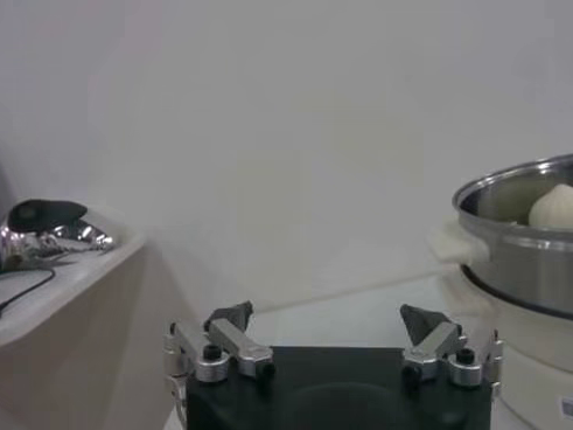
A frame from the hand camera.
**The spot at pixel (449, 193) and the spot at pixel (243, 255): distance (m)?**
I get 0.400 m.

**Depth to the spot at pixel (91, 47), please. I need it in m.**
I'd say 0.671 m.

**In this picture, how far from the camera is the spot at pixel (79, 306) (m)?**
0.785 m or so.

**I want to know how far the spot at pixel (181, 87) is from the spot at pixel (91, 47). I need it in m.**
Straight line: 0.163 m.

